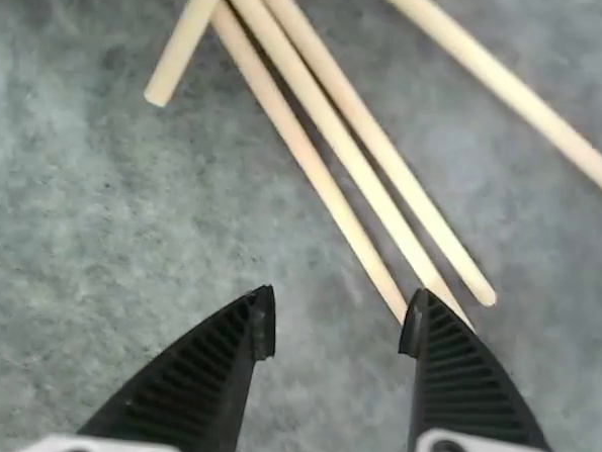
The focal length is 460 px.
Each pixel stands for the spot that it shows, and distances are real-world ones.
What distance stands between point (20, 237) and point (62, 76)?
5.5cm

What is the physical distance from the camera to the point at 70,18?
117mm

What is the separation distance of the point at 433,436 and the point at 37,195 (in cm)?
12.7

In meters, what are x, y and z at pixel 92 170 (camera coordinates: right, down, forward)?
(-0.062, -0.016, 0.136)

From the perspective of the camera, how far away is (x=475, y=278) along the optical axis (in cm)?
16.2

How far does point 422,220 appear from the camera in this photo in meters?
0.150

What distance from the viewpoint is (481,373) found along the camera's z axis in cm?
9.6

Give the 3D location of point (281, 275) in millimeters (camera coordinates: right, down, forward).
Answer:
(-7, 17, 158)

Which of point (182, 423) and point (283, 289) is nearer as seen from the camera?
point (182, 423)

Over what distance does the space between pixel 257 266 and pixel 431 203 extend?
0.061 m

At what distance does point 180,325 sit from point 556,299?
0.450 feet

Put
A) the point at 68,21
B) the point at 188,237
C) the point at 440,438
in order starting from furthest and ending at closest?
the point at 188,237
the point at 68,21
the point at 440,438

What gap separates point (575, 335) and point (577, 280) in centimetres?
2.7

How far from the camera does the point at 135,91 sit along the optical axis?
12.7 centimetres

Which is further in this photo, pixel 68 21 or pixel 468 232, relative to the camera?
pixel 468 232

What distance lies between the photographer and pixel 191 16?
0.117 metres

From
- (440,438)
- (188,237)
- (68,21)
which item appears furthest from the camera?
(188,237)

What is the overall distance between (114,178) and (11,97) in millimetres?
34

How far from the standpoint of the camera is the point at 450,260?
6.20 inches

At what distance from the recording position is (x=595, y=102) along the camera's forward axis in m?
0.134

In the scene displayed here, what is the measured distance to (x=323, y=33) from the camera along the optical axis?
122 millimetres

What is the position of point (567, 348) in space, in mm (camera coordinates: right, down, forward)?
(104, 48, 181)

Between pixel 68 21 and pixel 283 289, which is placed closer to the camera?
pixel 68 21
